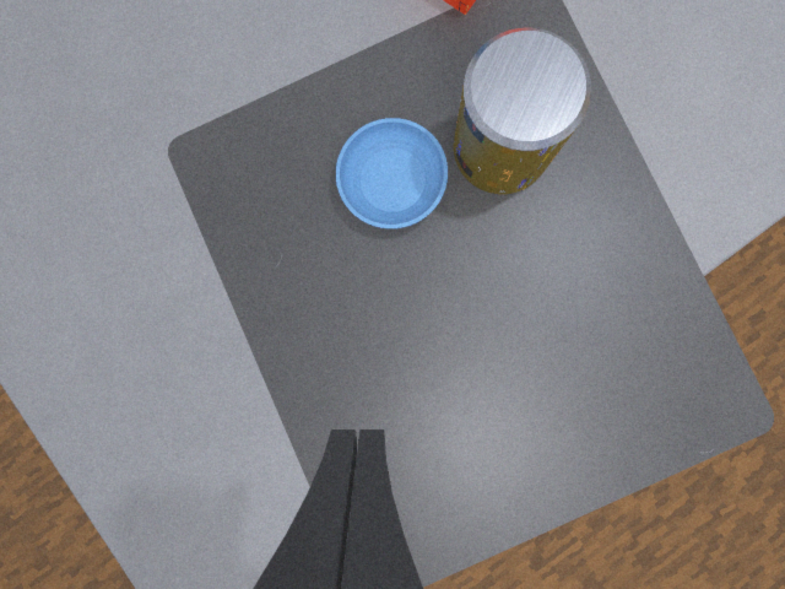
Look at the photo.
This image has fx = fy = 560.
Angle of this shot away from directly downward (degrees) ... 5
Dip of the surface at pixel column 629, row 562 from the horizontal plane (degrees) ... 0
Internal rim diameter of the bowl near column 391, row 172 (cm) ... 7.7
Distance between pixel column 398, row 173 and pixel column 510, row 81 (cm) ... 12.9
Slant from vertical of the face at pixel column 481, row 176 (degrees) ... 0
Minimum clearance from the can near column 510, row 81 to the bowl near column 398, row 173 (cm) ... 0.9
